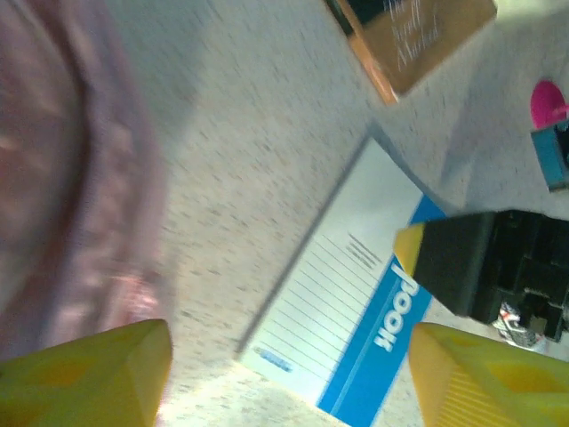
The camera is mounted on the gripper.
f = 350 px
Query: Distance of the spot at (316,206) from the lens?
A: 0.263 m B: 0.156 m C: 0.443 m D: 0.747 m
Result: A
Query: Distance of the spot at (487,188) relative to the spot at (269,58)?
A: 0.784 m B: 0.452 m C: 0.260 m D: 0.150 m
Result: C
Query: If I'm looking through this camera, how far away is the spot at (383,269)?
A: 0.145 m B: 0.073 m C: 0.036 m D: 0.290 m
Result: D
